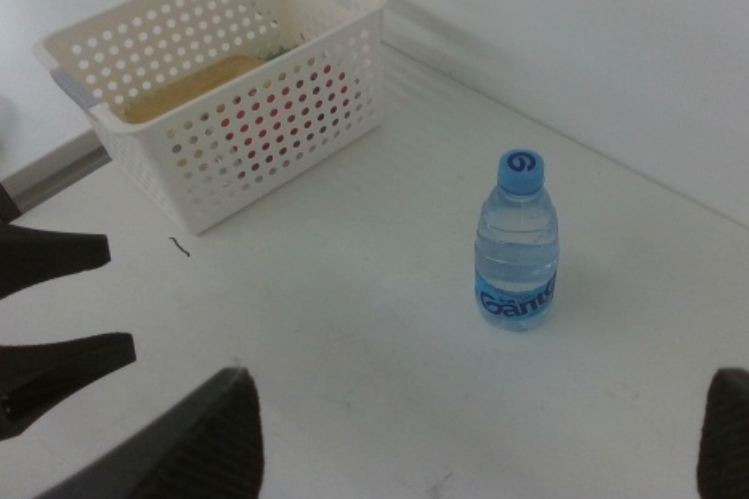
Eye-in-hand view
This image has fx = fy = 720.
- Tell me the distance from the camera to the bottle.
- 51.1 cm
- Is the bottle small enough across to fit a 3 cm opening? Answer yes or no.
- no
